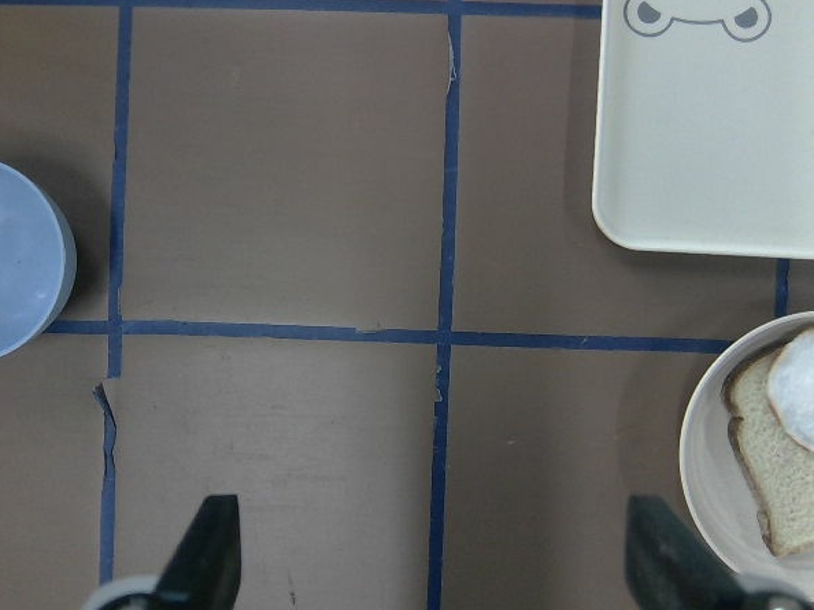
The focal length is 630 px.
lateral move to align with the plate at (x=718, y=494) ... Right 23 centimeters
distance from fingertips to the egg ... 38 centimeters
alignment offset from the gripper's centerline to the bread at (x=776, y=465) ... Right 26 centimeters, then down 10 centimeters
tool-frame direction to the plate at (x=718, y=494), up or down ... Down
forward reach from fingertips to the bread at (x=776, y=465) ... 27 centimeters
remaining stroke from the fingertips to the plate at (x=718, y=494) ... 28 centimeters
